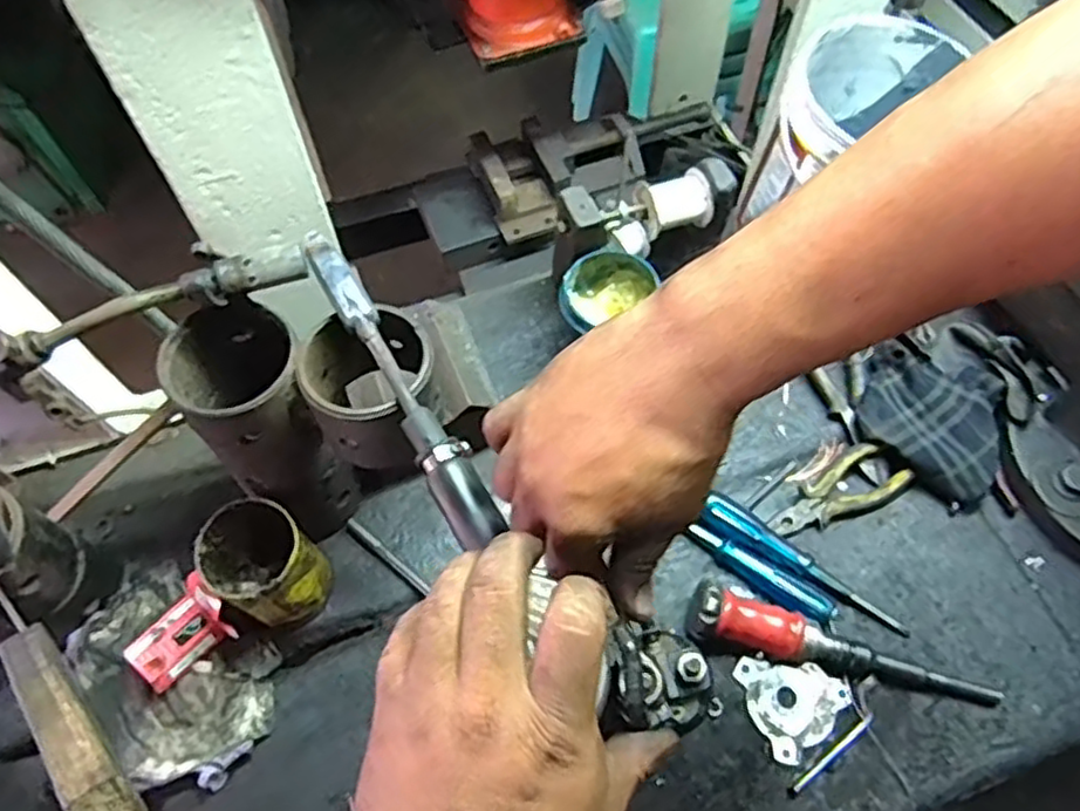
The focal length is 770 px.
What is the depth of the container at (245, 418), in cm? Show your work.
Edges: (190, 314), (345, 525)
Real span parallel to the image plane ≈ 20.3 cm
Span in the image = √((345 − 190)² + (525 − 314)²) = 262 px
Depth = focal length × real span ÷ span in the image = 770 × 20.3 ÷ 262 = 59.7 cm
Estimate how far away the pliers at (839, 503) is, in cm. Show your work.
Edges: (769, 525), (913, 473)
Real span parallel to the image plane ≈ 13.8 cm
Span in the image = √((913 − 769)² + (525 − 473)²) = 153 px
Depth = focal length × real span ÷ span in the image = 770 × 13.8 ÷ 153 = 69.5 cm
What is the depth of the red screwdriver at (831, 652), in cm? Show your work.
Edges: (693, 593), (995, 706)
Real span parallel to the image plane ≈ 26.0 cm
Span in the image = √((995 − 693)² + (706 − 593)²) = 322 px
Depth = focal length × real span ÷ span in the image = 770 × 26.0 ÷ 322 = 62.2 cm
